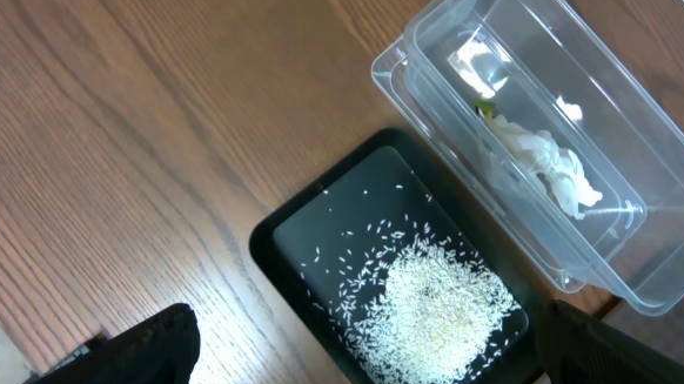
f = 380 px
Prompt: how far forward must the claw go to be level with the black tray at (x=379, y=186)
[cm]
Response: 28.9 cm

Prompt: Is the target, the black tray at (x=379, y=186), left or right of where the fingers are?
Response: right

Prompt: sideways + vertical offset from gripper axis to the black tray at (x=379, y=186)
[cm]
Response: right: 1.5 cm and down: 10.2 cm

